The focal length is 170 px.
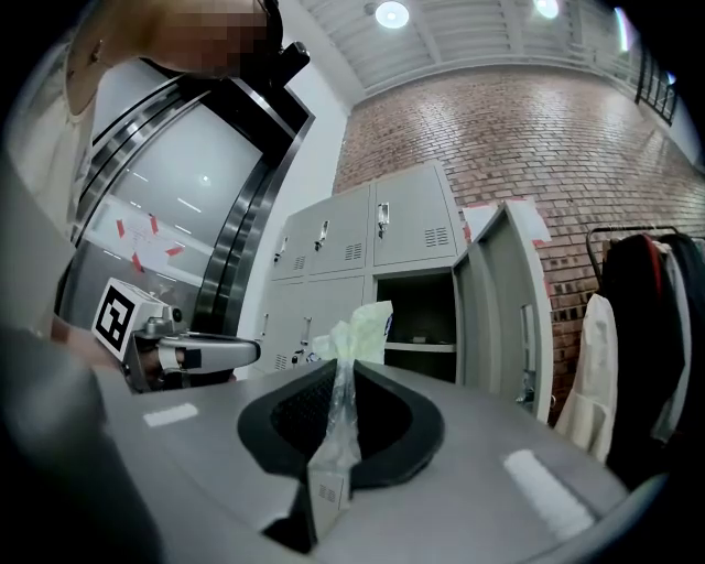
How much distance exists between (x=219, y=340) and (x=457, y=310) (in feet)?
1.564

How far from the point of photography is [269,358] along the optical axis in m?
0.657

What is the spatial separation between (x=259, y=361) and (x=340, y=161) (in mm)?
2087

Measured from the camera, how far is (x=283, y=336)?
25.75 inches

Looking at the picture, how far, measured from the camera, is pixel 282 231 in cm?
95.4

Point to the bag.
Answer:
[355,327]

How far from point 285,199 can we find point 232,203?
352mm

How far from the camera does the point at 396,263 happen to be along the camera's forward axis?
51.7 cm

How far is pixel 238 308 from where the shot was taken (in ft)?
2.295

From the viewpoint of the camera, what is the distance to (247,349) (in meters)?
0.151

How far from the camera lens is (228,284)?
2.367 feet

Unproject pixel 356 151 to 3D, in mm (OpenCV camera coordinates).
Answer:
(44, -1487, 1647)

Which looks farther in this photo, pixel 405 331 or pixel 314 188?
pixel 314 188

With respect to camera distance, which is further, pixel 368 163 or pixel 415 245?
pixel 368 163

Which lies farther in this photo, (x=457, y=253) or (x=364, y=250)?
(x=364, y=250)

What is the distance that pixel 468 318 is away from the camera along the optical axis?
0.338 meters

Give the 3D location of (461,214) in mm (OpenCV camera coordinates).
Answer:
(662, -400, 873)

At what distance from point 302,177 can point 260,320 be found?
1.102m
